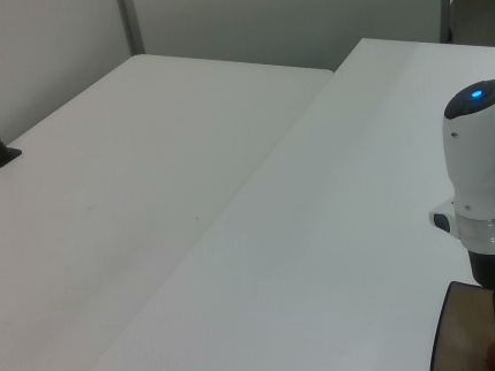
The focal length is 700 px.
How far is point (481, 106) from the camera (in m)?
0.705
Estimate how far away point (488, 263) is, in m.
0.798
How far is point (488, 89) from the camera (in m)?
0.724
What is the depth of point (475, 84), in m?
0.745
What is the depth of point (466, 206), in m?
0.768
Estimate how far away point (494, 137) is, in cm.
71.0
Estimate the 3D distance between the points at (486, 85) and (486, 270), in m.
0.211
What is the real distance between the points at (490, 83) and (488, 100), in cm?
3.6
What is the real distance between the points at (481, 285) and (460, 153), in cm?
17.8
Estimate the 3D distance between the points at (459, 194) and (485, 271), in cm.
10.1
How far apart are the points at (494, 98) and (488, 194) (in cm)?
10.2
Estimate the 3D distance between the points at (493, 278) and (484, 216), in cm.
8.9
